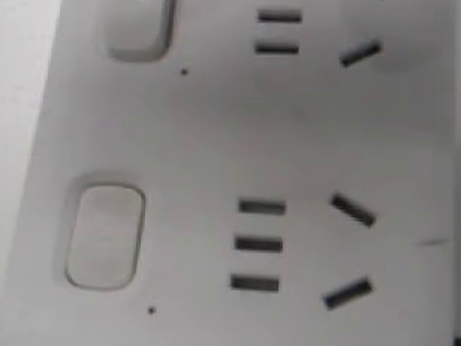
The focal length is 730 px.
how wide the switch at pixel (104, 249) is (millimetres)? Use a full sentence.
To grasp the switch at pixel (104, 249), the gripper must open about 11 millimeters.
Give the depth of the switch at pixel (104, 249) relative to the camera. Measure in millimetres. Use a full sentence.
The switch at pixel (104, 249) has a depth from the camera of 117 millimeters.
Next: overall length of the switch at pixel (104, 249). Measure in millimetres. Use a full sentence.
Tip to tip, the switch at pixel (104, 249) measures about 17 millimeters.
